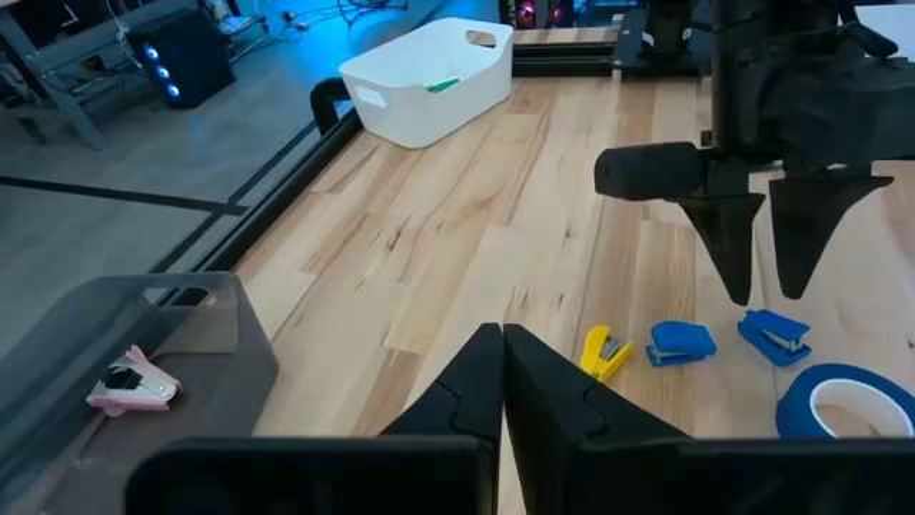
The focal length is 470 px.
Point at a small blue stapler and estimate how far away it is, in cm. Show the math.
Location: (681, 345)
Edge pixels: (650, 345), (711, 337)
Size in the image = √((711 - 650)² + (345 - 337)²) = 62 px
Real size ≈ 3.8 cm
Distance from the camera = focal length × real size / size in the image = 470 × 3.8 / 62 = 28.8 cm
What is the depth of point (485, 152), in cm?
52.6
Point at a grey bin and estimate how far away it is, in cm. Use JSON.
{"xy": [72, 449], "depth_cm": 31.3}
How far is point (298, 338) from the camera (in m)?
0.365
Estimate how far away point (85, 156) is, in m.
2.758
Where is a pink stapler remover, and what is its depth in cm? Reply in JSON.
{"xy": [135, 386], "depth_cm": 32.7}
